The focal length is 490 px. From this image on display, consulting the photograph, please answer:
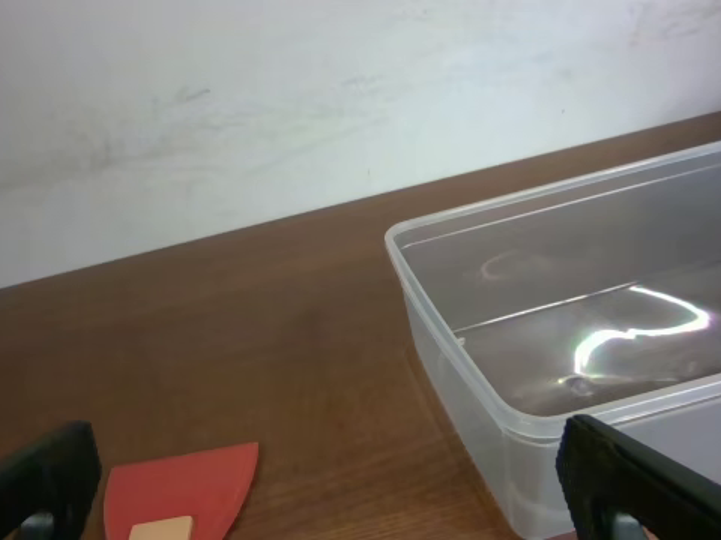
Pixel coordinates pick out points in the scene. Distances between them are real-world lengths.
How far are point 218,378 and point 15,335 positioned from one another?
0.26 meters

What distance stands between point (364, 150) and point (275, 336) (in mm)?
296

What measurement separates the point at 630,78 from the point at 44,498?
75.6cm

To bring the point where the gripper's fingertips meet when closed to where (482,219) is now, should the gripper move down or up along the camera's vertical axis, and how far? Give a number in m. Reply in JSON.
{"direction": "up", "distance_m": 0.068}

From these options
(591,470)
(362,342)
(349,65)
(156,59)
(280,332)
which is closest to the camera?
(591,470)

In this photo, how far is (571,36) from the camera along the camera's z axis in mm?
608

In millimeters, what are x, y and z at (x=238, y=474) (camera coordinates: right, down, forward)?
(-74, 124, 289)

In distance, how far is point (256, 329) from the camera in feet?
1.39

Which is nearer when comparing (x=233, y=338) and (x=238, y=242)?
(x=233, y=338)

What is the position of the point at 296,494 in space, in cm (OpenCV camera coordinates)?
(-3.7, 13.0, 27.9)

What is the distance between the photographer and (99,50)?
493 millimetres

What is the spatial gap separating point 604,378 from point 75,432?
0.32 metres

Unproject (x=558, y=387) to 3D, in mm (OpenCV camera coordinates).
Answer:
(126, 76, 320)

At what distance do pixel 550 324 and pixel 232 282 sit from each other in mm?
305

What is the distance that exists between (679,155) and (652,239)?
0.06m

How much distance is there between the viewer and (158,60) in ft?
1.68

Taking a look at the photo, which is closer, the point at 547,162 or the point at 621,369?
the point at 621,369

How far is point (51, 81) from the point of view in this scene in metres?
0.49

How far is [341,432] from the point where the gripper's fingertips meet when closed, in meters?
0.23

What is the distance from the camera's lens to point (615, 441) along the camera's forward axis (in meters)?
0.08

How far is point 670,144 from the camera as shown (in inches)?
24.65

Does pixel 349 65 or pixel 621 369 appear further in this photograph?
pixel 349 65

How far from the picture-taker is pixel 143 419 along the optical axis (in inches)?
13.75

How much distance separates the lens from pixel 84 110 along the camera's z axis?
0.51 m

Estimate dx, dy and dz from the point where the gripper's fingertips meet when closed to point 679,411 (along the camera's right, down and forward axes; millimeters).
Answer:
(127, 20, 95)

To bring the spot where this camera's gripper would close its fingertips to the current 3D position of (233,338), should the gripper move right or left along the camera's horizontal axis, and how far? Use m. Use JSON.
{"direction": "left", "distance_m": 0.104}

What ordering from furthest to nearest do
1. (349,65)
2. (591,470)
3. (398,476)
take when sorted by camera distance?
(349,65) → (398,476) → (591,470)
